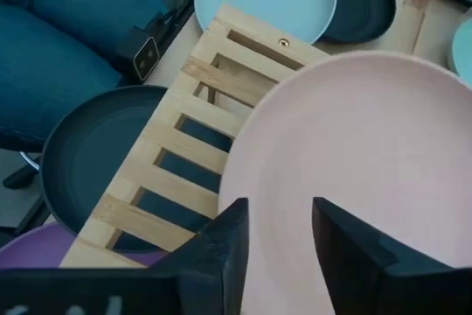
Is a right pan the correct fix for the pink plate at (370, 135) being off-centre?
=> Yes.
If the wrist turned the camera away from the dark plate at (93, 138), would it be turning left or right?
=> Right.
